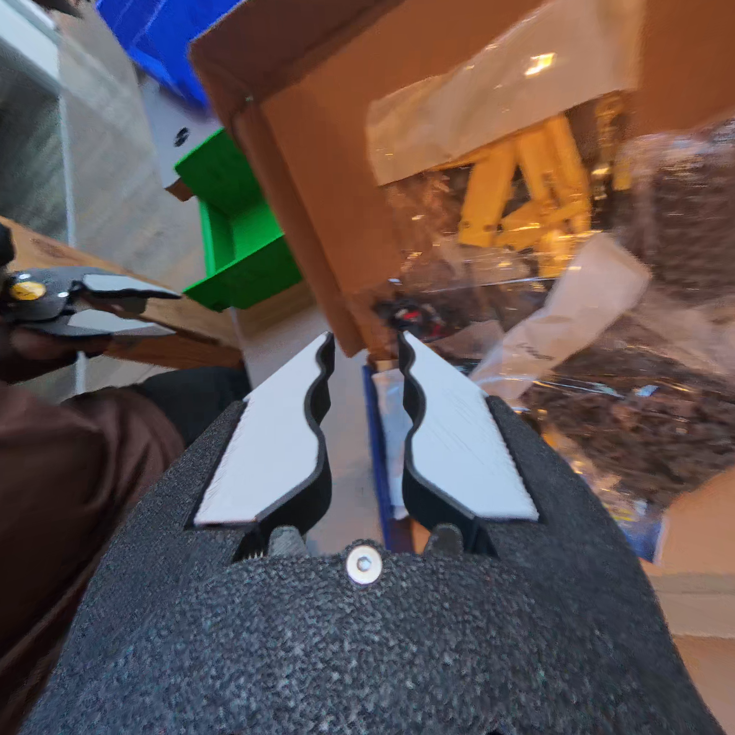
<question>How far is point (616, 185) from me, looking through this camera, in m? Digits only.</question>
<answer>0.180</answer>
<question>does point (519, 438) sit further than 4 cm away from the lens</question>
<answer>yes</answer>
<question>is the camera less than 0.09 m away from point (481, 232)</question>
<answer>no</answer>
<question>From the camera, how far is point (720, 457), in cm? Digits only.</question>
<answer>21.5</answer>
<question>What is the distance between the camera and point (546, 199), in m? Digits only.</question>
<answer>0.191</answer>
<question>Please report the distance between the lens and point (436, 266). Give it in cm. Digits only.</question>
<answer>24.6</answer>
